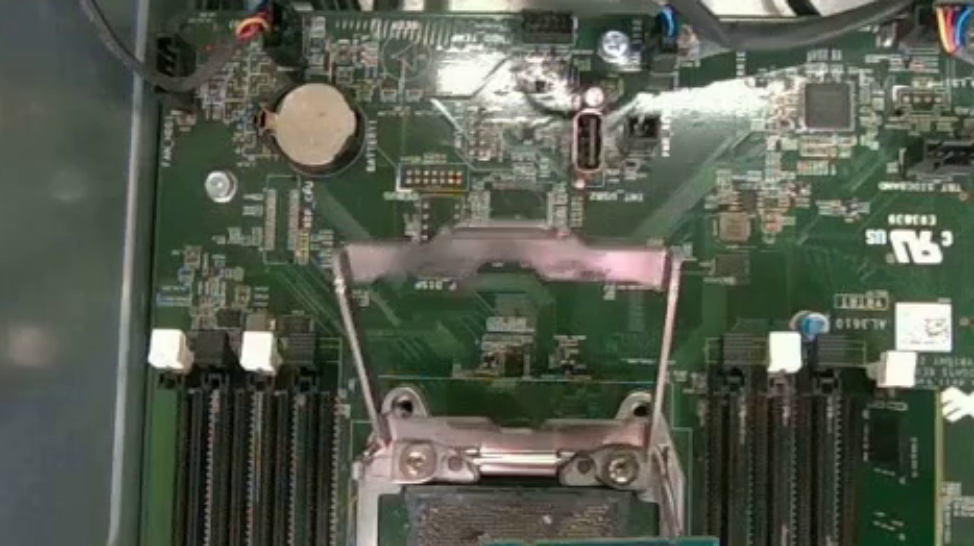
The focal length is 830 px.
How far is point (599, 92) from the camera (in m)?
0.186
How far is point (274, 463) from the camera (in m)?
0.193
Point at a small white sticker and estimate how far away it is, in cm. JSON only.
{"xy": [920, 321], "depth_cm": 19.4}
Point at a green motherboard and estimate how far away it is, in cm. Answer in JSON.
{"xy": [879, 203], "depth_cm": 19.6}
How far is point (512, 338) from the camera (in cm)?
19.6
